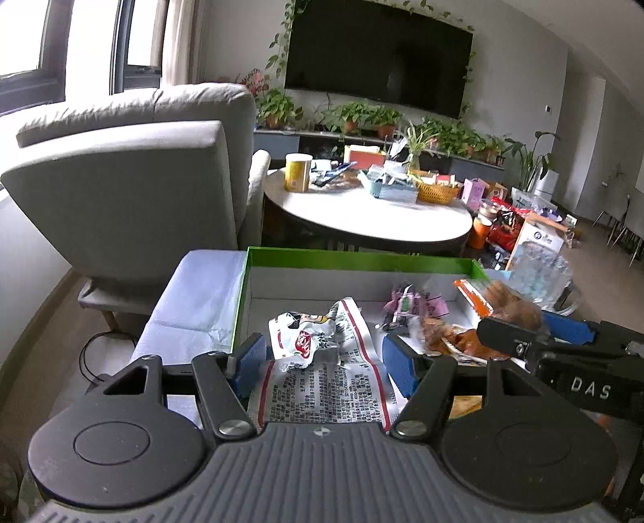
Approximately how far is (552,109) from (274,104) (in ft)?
9.899

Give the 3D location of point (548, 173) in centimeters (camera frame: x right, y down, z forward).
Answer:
(242.2, -101.8, 240.8)

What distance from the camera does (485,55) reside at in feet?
6.471

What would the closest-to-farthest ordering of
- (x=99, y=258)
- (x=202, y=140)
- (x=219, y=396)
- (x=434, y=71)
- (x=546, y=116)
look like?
(x=219, y=396)
(x=202, y=140)
(x=99, y=258)
(x=434, y=71)
(x=546, y=116)

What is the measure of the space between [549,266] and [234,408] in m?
0.385

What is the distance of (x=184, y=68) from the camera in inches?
64.97

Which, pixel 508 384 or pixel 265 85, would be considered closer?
pixel 508 384

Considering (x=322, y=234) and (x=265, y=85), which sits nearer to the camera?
(x=322, y=234)

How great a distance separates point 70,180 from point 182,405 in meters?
0.501

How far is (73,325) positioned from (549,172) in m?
3.913

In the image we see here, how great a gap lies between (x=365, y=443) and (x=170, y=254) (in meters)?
0.714

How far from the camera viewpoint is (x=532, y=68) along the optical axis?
6.598ft

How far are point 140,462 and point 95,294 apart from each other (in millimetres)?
969

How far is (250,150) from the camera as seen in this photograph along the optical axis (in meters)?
0.600

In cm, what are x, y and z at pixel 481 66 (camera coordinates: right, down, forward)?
(149.6, -189.4, 204.3)

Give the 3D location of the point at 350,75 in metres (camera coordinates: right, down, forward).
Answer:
(0.239, -1.583, 2.090)

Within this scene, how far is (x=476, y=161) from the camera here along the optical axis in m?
2.365

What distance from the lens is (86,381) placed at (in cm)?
67.6

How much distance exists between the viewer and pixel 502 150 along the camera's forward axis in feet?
8.019

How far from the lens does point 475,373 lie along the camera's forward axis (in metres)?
0.087

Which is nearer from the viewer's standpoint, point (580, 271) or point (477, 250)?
point (477, 250)

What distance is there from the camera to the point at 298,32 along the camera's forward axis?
1.840m

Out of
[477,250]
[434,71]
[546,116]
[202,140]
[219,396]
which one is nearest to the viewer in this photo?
[219,396]
